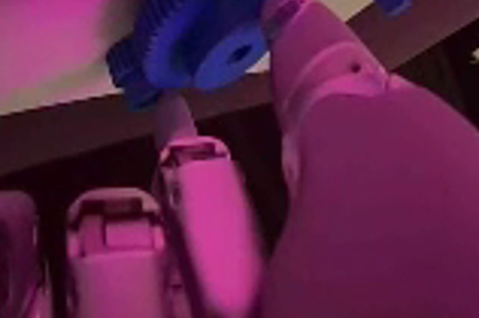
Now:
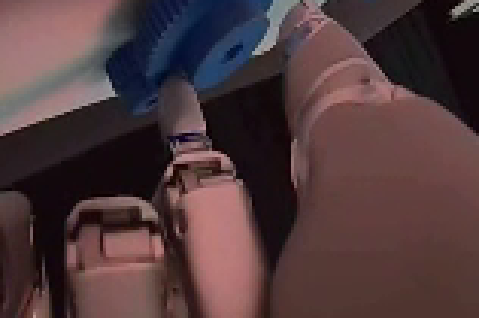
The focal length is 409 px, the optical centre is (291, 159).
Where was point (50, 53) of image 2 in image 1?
[43, 33]
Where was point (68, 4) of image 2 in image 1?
out of view
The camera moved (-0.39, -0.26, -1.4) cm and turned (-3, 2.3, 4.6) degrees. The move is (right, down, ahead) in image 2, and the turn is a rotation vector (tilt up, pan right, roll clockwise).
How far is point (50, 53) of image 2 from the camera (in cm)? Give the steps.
Same point in image 1: (43, 33)
Lens distortion: too large to triangulate
Depth by eye ~ 12.2 cm
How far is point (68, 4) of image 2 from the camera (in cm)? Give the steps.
Same point in image 1: out of view, so can't triangulate
Depth by eye ~ 10.6 cm
